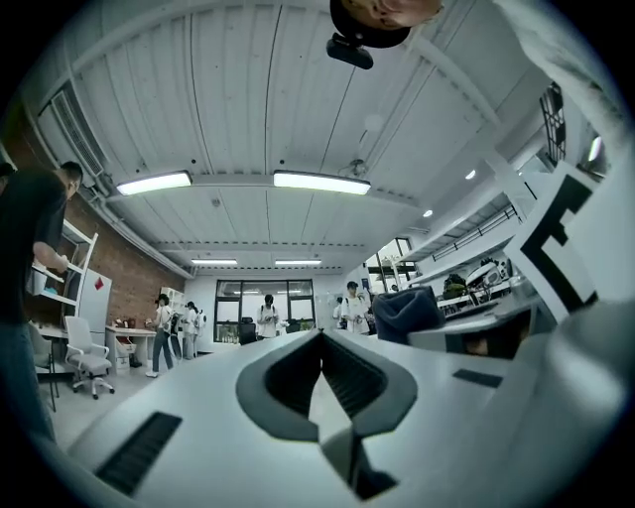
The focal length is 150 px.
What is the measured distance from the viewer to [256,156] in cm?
153.7

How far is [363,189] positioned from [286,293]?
14.248ft

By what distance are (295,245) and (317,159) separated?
211.0cm

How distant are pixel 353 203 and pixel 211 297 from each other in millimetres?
5098

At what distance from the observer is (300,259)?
12.634ft

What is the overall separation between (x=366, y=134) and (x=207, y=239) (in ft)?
11.376

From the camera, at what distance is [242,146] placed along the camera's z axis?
1.389 m

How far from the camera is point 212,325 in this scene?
395.7 centimetres

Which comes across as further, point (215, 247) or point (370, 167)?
point (215, 247)

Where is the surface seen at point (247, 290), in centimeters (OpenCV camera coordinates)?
(-241.9, 123.8, 482.0)

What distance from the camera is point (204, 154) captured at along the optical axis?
4.403 ft

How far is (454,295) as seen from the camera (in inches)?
65.62

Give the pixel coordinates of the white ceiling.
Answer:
(248, 88)

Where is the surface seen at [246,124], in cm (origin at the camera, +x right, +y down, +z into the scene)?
(-74.4, -136.6, 118.5)

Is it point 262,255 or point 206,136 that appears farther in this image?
point 262,255

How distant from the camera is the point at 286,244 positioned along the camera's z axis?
340.3 cm

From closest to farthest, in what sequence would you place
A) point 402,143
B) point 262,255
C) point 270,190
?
point 402,143
point 270,190
point 262,255

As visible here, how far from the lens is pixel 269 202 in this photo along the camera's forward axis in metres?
2.233
